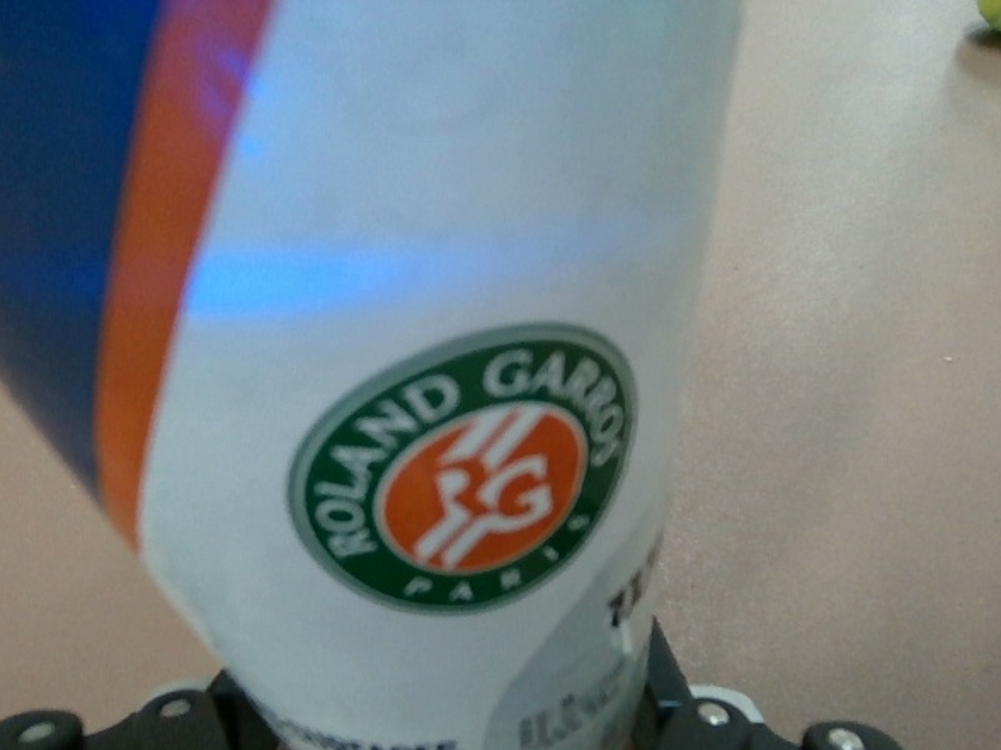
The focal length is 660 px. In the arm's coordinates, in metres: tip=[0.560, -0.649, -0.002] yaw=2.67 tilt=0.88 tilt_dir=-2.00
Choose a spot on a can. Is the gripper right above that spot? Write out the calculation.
Can: at (451, 373)
Going straight down, the gripper lands at: (464, 664)
Error right in the picture ≈ 0.013 m
Error up in the picture ≈ -0.025 m (measured in the arm's xy plane; from this camera angle, the point appears above the landing spot)
Picture right, in the arm's axes = (cos(yaw), sin(yaw)) = (cos(2.67), sin(2.67)) = (-0.891, 0.454)
Picture up, in the arm's axes = (-sin(yaw), cos(yaw)) = (-0.454, -0.891)
Move = error right × picture right + error up × picture up = 0.013 × (-0.891, 0.454) + (-0.025) × (-0.454, -0.891) = (0.000, 0.028) m
Goal = tip + move = (0.560, -0.649) + (0.000, 0.028) = (0.560, -0.621) m
Length of the move = √(0.000² + 0.028²) = 0.028 m
Lined up (within 0.02 m)? 0.028 ≥ 0.02, so no
